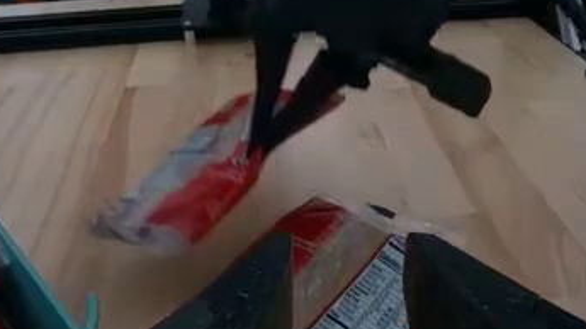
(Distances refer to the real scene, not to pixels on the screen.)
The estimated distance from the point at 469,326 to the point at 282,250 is 3.4 centimeters.
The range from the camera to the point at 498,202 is 36.6 centimeters.
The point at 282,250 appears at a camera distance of 9.5 centimeters.
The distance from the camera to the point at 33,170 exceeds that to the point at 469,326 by 34.6 centimeters.
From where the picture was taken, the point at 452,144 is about 42.8 centimeters away.
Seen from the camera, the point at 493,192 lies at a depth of 37.5 centimeters.
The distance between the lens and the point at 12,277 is 24.9 centimeters.
